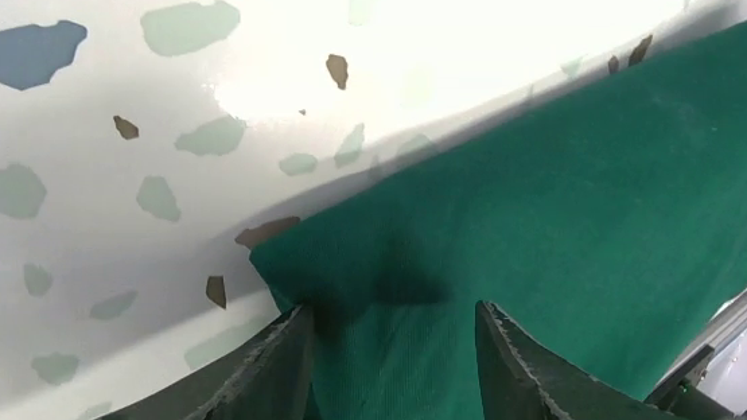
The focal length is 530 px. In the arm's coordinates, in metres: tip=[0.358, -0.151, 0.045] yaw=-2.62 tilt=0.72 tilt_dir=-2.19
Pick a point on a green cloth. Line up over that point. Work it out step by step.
Green cloth: pixel (618, 210)
Going straight down, the gripper lands at: (374, 288)
Error right in the picture ≈ 0.099 m
Error up in the picture ≈ -0.002 m
Picture right, in the arm's axes = (cos(yaw), sin(yaw)) = (cos(-2.62), sin(-2.62)) = (-0.867, -0.498)
Picture up, in the arm's axes = (-sin(yaw), cos(yaw)) = (0.498, -0.867)
Move = error right × picture right + error up × picture up = 0.099 × (-0.867, -0.498) + (-0.002) × (0.498, -0.867) = (-0.087, -0.048) m
Target = tip + move = (0.358, -0.151) + (-0.087, -0.048) = (0.271, -0.199) m
Distance to move = √((-0.087)² + (-0.048)²) = 0.099 m
Lined up before the move (within 0.02 m)? 0.099 ≥ 0.02, so no
